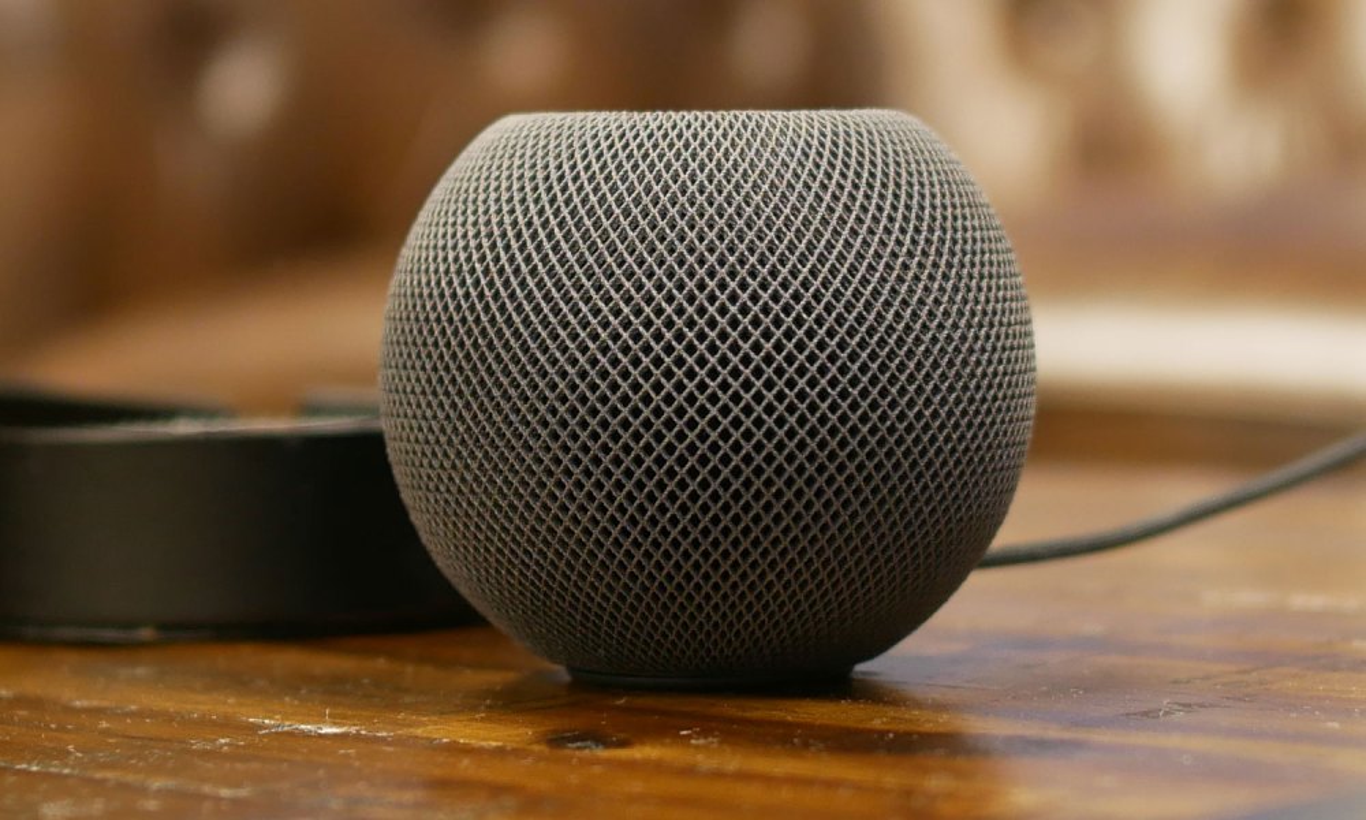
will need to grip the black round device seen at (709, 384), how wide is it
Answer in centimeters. 9.6 centimeters
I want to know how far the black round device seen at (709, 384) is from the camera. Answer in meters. 0.425 meters
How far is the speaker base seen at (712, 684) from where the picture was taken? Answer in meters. 0.451 meters
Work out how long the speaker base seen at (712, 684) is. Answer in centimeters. 4.4 centimeters
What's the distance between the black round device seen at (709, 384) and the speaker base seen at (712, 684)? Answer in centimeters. 5.3 centimeters
